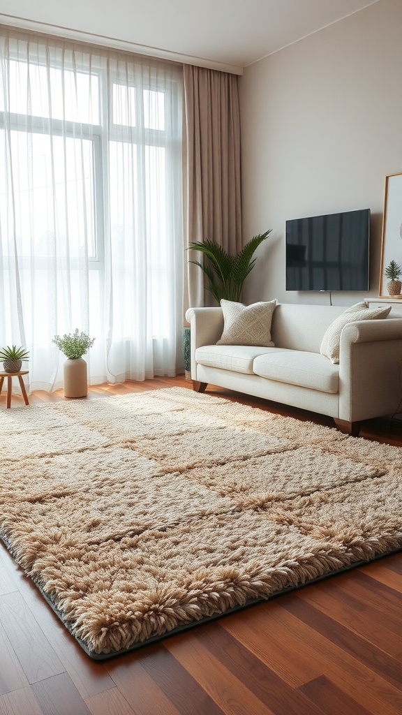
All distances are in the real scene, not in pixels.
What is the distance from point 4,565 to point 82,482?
0.66m

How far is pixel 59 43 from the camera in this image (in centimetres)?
484

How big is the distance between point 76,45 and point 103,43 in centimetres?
23

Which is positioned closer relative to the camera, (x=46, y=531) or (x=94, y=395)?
(x=46, y=531)

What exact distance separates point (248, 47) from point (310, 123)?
0.91 m

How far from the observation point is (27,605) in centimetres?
168

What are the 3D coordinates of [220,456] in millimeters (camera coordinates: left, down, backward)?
(-98, 490, -2904)

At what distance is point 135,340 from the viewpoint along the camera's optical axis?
546cm

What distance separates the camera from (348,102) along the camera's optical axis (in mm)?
4590

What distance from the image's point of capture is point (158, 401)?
14.4 ft

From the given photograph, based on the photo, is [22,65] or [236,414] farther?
[22,65]

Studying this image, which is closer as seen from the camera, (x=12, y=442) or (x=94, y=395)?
(x=12, y=442)

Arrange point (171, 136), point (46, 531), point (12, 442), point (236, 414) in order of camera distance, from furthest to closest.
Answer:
point (171, 136), point (236, 414), point (12, 442), point (46, 531)

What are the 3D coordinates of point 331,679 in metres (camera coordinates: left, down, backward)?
(-0.30, 0.73, -1.34)

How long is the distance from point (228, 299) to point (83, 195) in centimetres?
164

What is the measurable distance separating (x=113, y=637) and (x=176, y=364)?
14.2 feet

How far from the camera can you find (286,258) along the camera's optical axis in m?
5.18

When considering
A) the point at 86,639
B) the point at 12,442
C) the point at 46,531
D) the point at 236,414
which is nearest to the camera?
the point at 86,639

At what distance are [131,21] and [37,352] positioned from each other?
107 inches

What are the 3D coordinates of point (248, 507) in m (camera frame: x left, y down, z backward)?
(-0.18, 0.57, -2.25)

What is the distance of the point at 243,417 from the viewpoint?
3.81 metres

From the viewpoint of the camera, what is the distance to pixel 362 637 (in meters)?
1.50

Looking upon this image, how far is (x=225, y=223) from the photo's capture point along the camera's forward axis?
5.78 m
